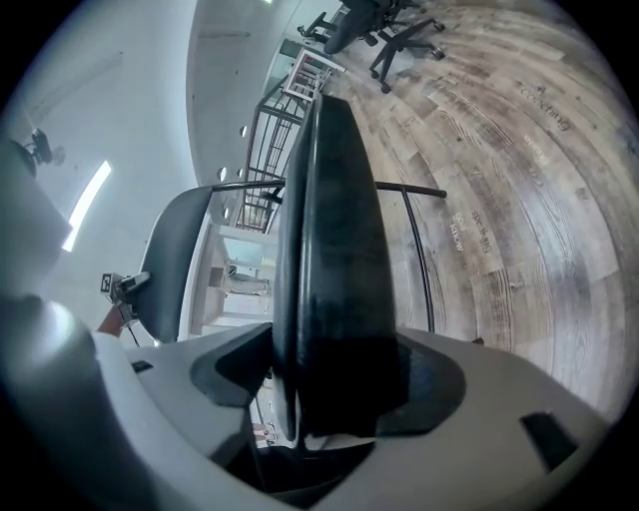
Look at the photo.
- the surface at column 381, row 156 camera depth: 68.0 centimeters
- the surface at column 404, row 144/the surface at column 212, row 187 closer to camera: The surface at column 212, row 187
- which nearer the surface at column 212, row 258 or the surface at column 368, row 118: The surface at column 212, row 258
